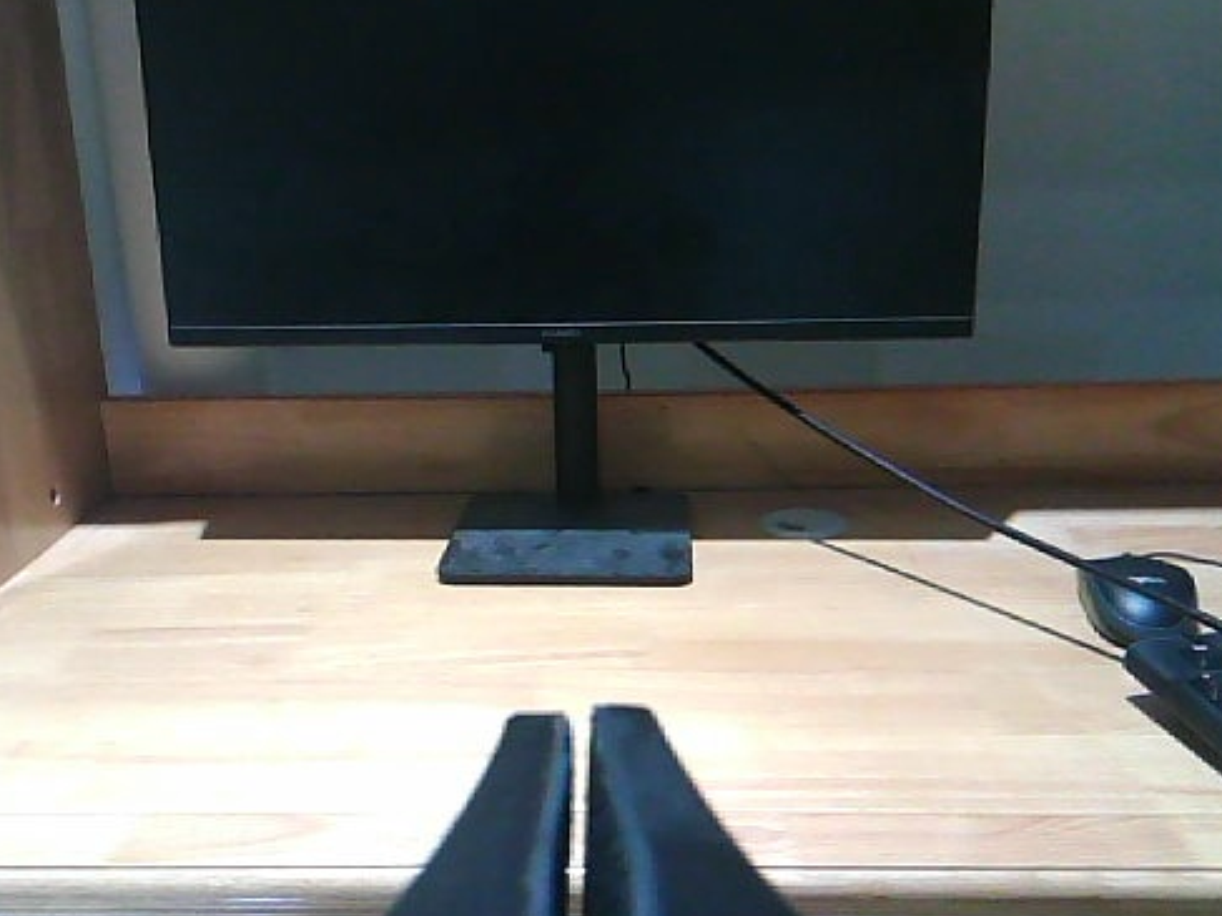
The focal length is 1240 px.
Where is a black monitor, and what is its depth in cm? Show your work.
Pixel: (568, 141)
Opposite edges: (161, 254), (974, 254)
Size in the image = 974 - 161 = 813 px
Actual size ~ 53.9 cm
Depth = focal length * actual size / size in the image = 1240 * 53.9 / 813 = 82.2 cm
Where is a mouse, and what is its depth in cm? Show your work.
Pixel: (1120, 616)
Opposite edges: (1080, 601), (1195, 601)
Size in the image = 1195 - 1080 = 115 px
Actual size ~ 6.5 cm
Depth = focal length * actual size / size in the image = 1240 * 6.5 / 115 = 70.1 cm
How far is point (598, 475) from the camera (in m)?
0.96
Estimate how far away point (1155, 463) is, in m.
1.01
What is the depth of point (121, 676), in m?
0.70
